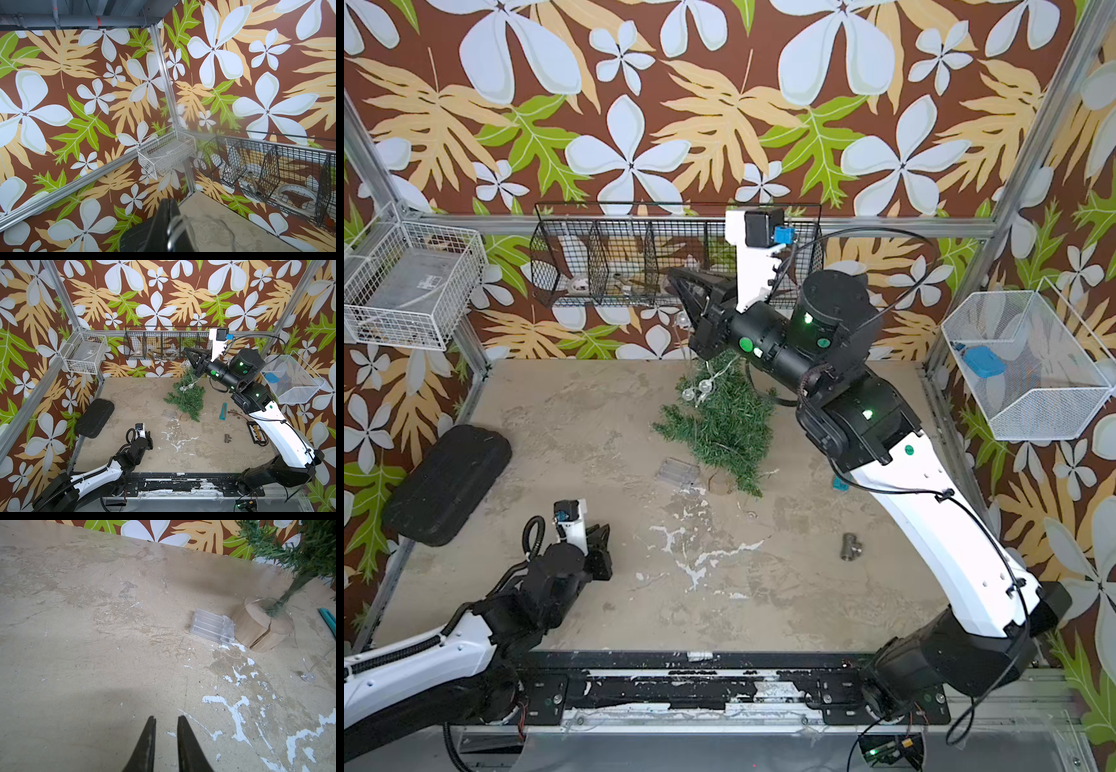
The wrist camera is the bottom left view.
Question: Please report the distance between the fingertips and the single bulb @ (309, 676). Measure in centimetres. Round it.
Answer: 31cm from the fingertips.

